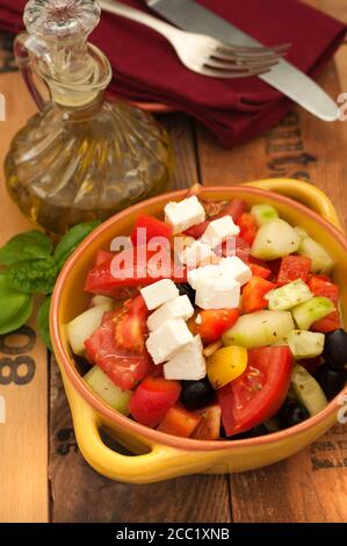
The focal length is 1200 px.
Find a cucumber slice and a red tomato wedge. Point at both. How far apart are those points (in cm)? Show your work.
Cucumber slice: at (259, 329), depth ~ 65.0 cm
Red tomato wedge: at (131, 272), depth ~ 67.1 cm
Gap across the image ~ 7.7 cm
Depth gap = 67.1 - 65.0 = 2.1 cm
Total distance = sqrt(gap across the image**2 + depth gap**2) = sqrt(7.7**2 + 2.1**2) = 8.0 cm
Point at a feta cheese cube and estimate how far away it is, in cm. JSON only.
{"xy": [168, 339], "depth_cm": 63.5}
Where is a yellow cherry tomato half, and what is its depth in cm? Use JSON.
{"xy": [226, 365], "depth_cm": 64.1}
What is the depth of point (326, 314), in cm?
65.9
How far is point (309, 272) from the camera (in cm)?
68.9
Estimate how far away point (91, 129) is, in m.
0.752
